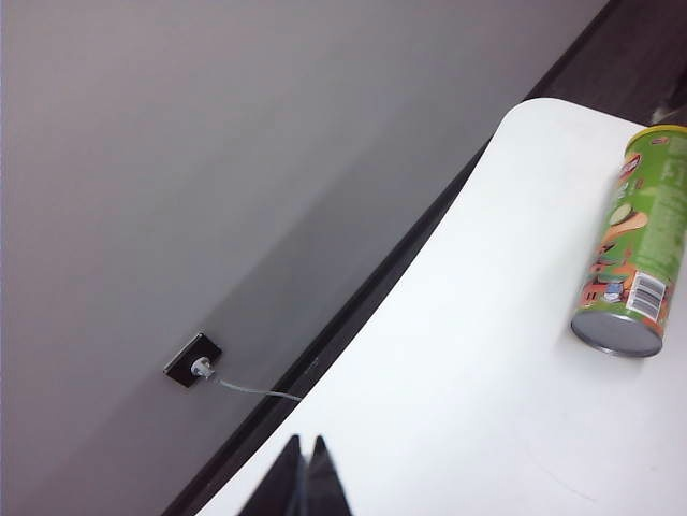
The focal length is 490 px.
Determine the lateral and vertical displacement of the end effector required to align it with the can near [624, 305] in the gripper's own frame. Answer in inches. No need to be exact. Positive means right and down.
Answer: (8, 5)
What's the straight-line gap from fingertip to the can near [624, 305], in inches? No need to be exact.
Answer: 14
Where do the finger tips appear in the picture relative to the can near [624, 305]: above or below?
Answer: below
